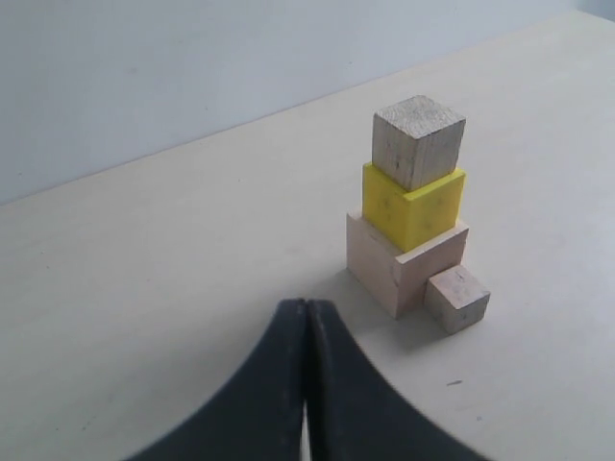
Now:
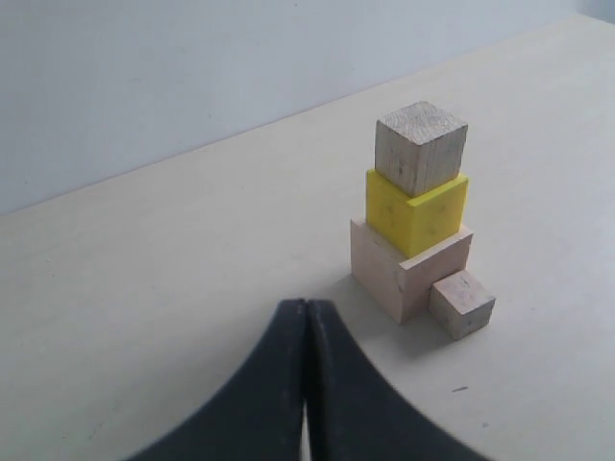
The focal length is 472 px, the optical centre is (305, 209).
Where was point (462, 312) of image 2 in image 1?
[457, 307]
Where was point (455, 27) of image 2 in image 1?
[453, 21]
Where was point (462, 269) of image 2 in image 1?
[458, 264]
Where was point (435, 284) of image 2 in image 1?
[431, 279]
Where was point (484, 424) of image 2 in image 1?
[478, 418]
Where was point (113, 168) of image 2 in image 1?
[109, 160]
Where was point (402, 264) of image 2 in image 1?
[398, 258]
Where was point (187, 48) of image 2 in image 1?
[184, 39]
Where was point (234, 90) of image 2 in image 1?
[231, 83]
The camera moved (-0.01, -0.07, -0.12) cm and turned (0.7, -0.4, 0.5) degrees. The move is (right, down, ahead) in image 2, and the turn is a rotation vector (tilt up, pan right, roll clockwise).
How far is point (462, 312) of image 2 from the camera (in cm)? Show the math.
Match in image 1: (457, 307)
Lens distortion: small
Without the rotation = (457, 307) rotated by (-0.7, 0.4, -0.5) degrees = (462, 312)
Parallax in x = 462 - 462 = 0 px, too small to triangulate
Depth ~ 38.3 cm
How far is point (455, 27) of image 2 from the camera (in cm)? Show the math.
Match in image 1: (453, 21)
Lens distortion: small
Without the rotation = (453, 21) rotated by (-0.7, 0.4, -0.5) degrees = (454, 26)
Parallax in x = 454 - 455 = -1 px, too small to triangulate
Depth ~ 75.1 cm
